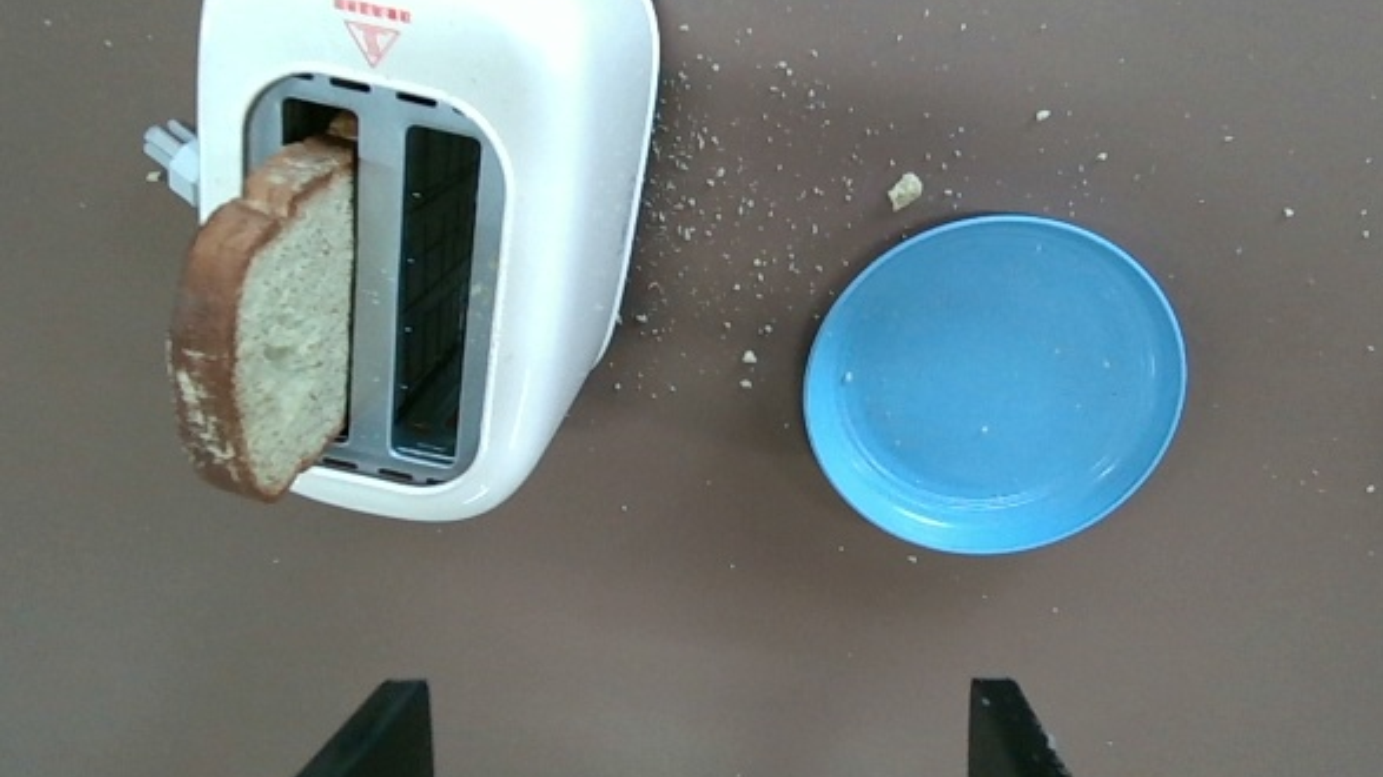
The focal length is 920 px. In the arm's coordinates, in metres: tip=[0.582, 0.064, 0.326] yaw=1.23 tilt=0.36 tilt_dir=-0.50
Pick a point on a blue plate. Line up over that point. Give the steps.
Blue plate: pixel (997, 373)
Going straight down, the gripper lands at: (776, 195)
Gap right in the image ≈ 0.118 m
Gap up in the image ≈ -0.097 m
Image right, in the arm's axes = (cos(yaw), sin(yaw)) = (cos(1.23), sin(1.23)) = (0.334, 0.942)
Image up, in the arm's axes = (-sin(yaw), cos(yaw)) = (-0.942, 0.334)
Move = gap right × image right + gap up × image up = 0.118 × (0.334, 0.942) + (-0.097) × (-0.942, 0.334) = (0.131, 0.079) m
Goal = tip + move = (0.582, 0.064) + (0.131, 0.079) = (0.713, 0.143) m
Length of the move = √(0.131² + 0.079²) = 0.153 m
Lined up to begin with (within 0.02 m)? 0.153 ≥ 0.02, so no
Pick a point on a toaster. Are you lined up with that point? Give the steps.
Toaster: pixel (484, 36)
Going straight down, the gripper lands at: (776, 195)
Gap right in the image ≈ -0.083 m
Gap up in the image ≈ 0.097 m
Image right, in the arm's axes = (cos(yaw), sin(yaw)) = (cos(1.23), sin(1.23)) = (0.334, 0.942)
Image up, in the arm's axes = (-sin(yaw), cos(yaw)) = (-0.942, 0.334)
Move = gap right × image right + gap up × image up = -0.083 × (0.334, 0.942) + 0.097 × (-0.942, 0.334) = (-0.119, -0.046) m
Goal = tip + move = (0.582, 0.064) + (-0.119, -0.046) = (0.463, 0.018) m
Length of the move = √((-0.119)² + (-0.046)²) = 0.128 m
Lined up (within 0.02 m)? 0.128 ≥ 0.02, so no
